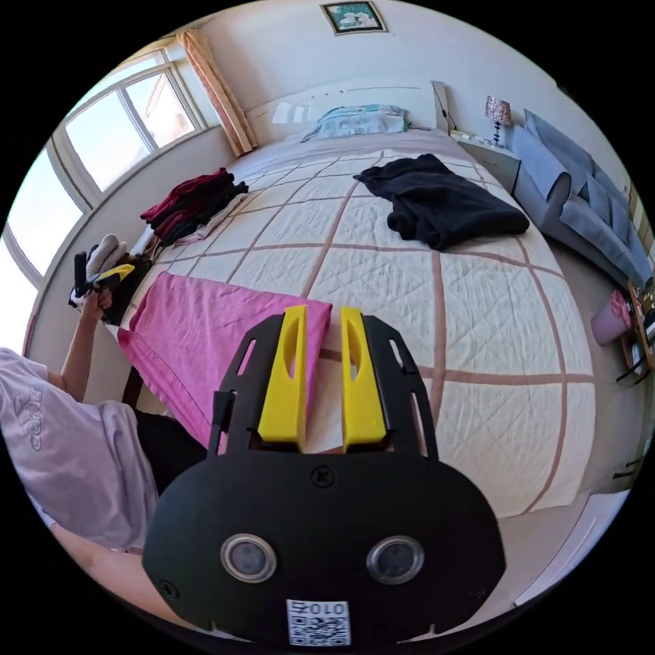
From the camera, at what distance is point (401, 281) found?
0.812ft

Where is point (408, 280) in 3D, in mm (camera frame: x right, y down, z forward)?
(112, -73, 246)

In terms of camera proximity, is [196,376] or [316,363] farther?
[196,376]

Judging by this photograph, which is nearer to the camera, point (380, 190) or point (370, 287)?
point (370, 287)

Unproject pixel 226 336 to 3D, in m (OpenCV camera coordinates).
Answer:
(-0.156, 0.005, 0.269)

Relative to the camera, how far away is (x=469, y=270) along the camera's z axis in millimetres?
225

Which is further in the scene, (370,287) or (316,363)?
(370,287)

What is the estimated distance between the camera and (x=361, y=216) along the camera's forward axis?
1.136 ft

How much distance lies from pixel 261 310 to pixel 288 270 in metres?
0.093

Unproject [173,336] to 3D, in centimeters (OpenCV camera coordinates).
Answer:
(-31.7, 0.6, 31.7)

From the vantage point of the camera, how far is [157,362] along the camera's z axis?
1.009ft

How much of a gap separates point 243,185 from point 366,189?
0.511 metres

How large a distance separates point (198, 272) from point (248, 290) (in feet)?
0.787

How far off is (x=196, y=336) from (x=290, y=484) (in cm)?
34.0

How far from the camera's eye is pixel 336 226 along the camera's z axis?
34.6 centimetres

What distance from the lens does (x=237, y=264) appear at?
36.7 centimetres

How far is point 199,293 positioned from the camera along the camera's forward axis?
1.117 feet

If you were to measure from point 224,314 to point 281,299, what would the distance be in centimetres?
11.4

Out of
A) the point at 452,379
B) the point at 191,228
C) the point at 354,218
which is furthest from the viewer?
the point at 191,228

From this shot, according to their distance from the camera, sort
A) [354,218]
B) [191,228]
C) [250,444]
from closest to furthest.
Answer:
[250,444] → [354,218] → [191,228]

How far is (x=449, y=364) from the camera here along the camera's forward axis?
0.178m

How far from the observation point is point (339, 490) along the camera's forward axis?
41 mm

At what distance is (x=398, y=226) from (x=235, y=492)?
14.26 inches
